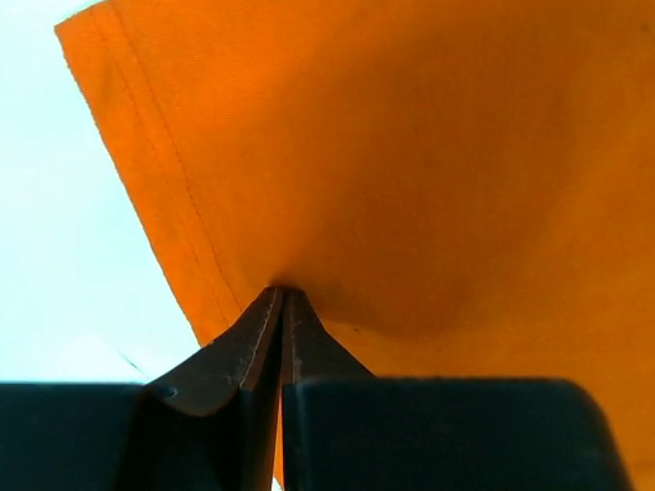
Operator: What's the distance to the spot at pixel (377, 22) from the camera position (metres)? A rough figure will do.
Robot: 0.11 m.
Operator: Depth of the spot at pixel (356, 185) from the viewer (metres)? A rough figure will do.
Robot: 0.13 m.
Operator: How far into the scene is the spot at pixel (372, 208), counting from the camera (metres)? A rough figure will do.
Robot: 0.14 m.
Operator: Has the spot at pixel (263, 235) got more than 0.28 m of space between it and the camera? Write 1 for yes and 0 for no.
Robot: 0
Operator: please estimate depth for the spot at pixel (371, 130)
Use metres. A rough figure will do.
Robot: 0.13 m.
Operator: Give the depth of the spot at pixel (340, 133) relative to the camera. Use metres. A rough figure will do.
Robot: 0.13 m.
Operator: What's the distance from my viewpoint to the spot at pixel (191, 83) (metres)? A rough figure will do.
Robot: 0.12 m.
